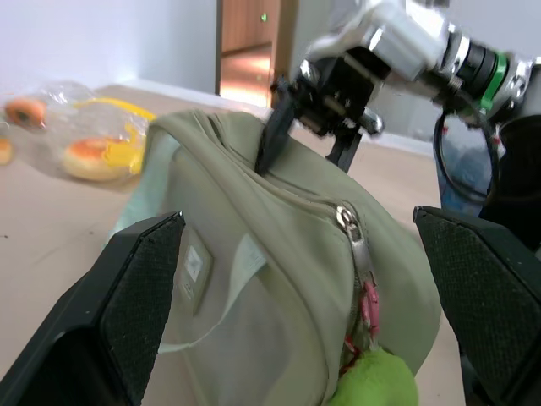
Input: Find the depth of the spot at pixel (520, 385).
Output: Roughly 0.061 meters.
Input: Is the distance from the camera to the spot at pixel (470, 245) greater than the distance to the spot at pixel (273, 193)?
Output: No
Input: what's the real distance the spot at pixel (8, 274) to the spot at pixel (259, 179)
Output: Approximately 0.279 meters.
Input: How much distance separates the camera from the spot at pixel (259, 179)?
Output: The camera is 0.189 meters from the spot at pixel (259, 179).
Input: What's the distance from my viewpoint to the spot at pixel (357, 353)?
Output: It's roughly 0.160 meters from the lens.
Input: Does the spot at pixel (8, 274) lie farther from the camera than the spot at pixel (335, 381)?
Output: Yes
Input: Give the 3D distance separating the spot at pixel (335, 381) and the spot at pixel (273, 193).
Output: About 0.094 meters apart.
